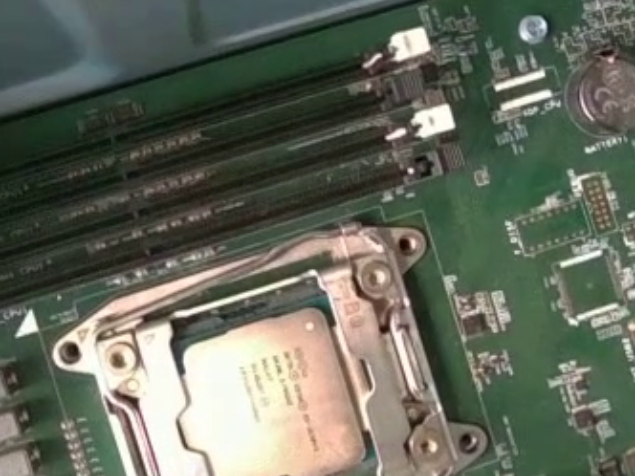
### How far is the spot at pixel (x=83, y=352) from me, looking through this camera? Answer in m.
0.195 metres

### Less than 0.09 metres between the lens and the cpu cover located at (x=402, y=348)?
no

### Which of the two, the spot at pixel (x=414, y=79) or the spot at pixel (x=60, y=48), is further from the camera?
the spot at pixel (x=414, y=79)

### Measure the cpu cover located at (x=402, y=348) to the spot at pixel (x=337, y=278), straight line. Answer in m.
0.025 metres

